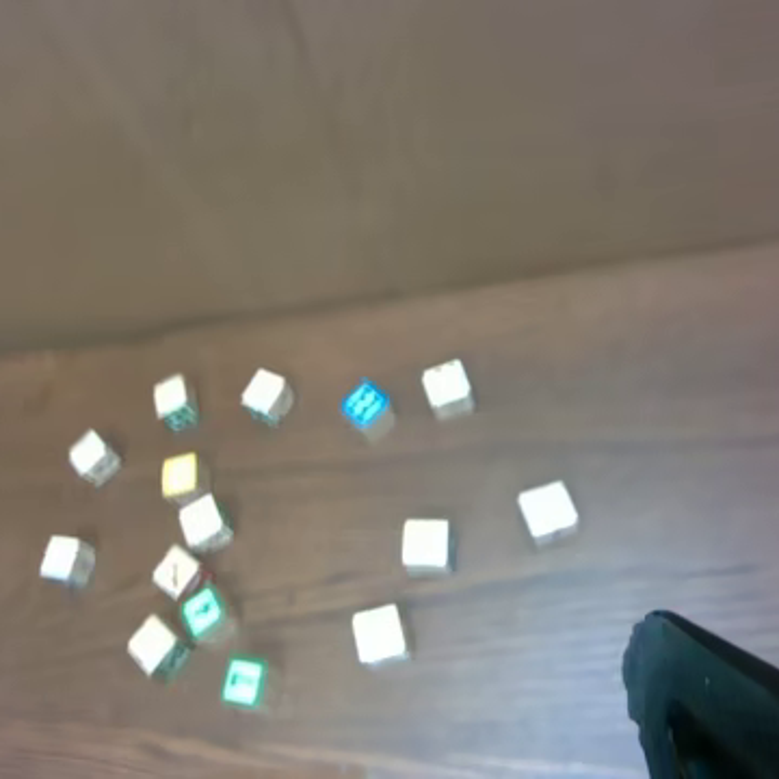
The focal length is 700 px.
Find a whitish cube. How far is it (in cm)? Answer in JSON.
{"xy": [546, 500], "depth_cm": 46.6}
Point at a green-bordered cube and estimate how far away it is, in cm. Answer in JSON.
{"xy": [247, 669], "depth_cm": 48.2}
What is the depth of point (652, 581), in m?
0.446
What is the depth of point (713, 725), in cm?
7.7
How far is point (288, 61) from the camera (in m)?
0.451
